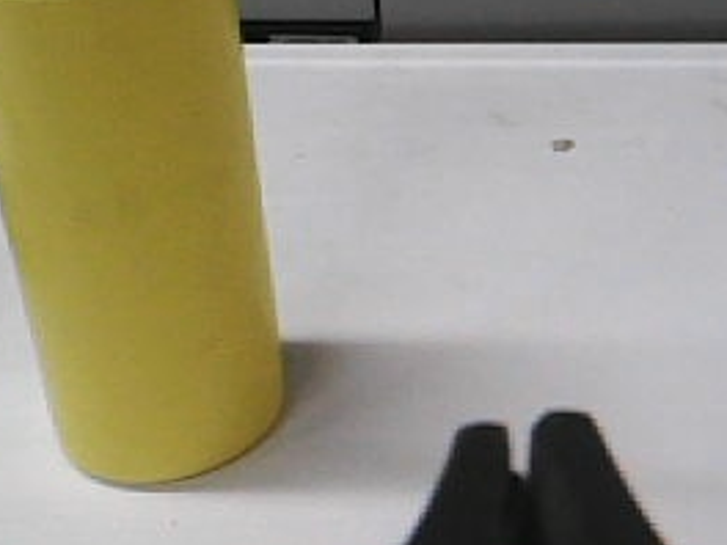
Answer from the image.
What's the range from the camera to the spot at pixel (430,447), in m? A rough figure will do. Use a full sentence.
The camera is separated from the spot at pixel (430,447) by 0.38m.
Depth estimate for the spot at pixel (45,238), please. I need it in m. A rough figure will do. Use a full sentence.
Relative to the camera, the spot at pixel (45,238) sits at a depth of 0.33m.
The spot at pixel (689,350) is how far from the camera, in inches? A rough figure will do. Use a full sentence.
From where the picture was taken, the spot at pixel (689,350) is about 16in away.
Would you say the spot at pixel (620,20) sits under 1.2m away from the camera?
yes
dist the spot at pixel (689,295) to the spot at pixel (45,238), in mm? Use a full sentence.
A string stretched from the spot at pixel (689,295) to the spot at pixel (45,238) would measure 201mm.
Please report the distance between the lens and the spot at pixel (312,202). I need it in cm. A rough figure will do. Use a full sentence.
The z-distance from the camera to the spot at pixel (312,202) is 49cm.
